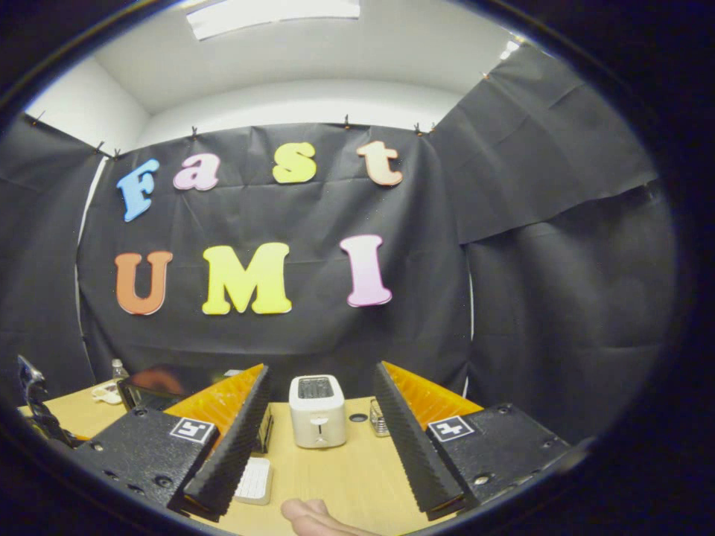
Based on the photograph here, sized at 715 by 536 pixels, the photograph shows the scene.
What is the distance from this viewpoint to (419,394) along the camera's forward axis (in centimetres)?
10.5

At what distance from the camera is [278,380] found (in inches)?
31.08

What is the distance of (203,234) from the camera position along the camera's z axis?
0.830 metres

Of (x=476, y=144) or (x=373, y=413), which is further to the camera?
(x=476, y=144)

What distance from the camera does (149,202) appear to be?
74.2 cm

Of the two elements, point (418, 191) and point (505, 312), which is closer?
point (505, 312)

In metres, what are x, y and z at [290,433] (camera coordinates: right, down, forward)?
(-0.163, 0.538, 0.507)

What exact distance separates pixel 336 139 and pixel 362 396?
4.392 feet

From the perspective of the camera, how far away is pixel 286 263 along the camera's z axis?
2.926ft

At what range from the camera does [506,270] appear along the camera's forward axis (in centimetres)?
79.9

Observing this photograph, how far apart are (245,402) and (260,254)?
2.841 ft

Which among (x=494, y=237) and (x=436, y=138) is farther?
(x=436, y=138)

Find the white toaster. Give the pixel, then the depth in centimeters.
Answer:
(318, 409), 43.3 centimeters

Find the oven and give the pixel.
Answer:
(158,383)

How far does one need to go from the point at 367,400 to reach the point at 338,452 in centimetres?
35.9

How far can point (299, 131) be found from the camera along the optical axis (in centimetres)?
99.7

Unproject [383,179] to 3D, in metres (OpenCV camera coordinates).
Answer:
(0.134, -0.451, 1.022)

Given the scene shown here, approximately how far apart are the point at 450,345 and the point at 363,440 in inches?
24.16

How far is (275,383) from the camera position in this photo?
0.784 metres
